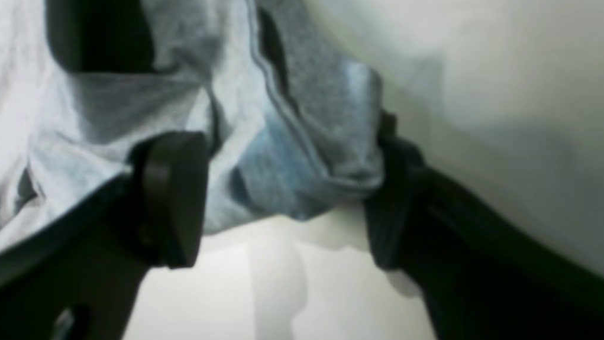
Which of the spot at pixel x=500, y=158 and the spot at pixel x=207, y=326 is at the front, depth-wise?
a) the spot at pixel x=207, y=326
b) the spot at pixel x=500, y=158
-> b) the spot at pixel x=500, y=158
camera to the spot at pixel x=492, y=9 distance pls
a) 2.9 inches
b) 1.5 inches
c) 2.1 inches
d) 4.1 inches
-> d) 4.1 inches
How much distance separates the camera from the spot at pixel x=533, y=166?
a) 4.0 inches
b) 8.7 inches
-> a) 4.0 inches
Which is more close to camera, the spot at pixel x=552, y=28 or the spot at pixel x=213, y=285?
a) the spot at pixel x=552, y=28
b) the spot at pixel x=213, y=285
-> a) the spot at pixel x=552, y=28
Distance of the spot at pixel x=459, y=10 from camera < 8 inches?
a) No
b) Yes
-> b) Yes
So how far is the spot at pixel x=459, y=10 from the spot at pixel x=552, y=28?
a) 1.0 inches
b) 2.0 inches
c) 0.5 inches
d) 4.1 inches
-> a) 1.0 inches
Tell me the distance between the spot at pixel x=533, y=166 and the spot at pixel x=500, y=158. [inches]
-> 0.4 inches
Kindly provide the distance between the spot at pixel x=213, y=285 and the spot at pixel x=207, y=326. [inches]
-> 1.0 inches
